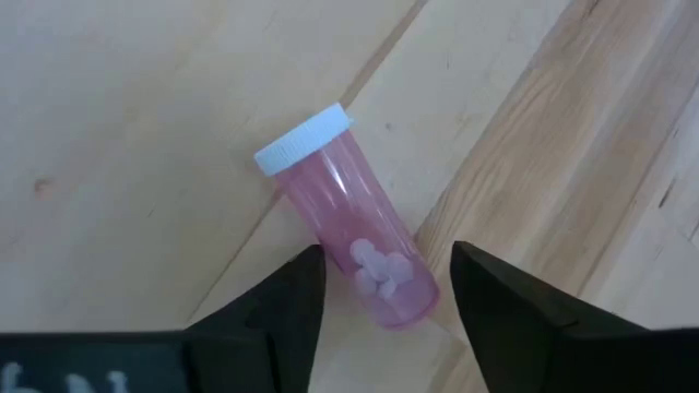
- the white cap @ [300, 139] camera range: 8.0 cm
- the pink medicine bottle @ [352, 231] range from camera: 9.6 cm
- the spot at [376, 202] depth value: 10.0 cm
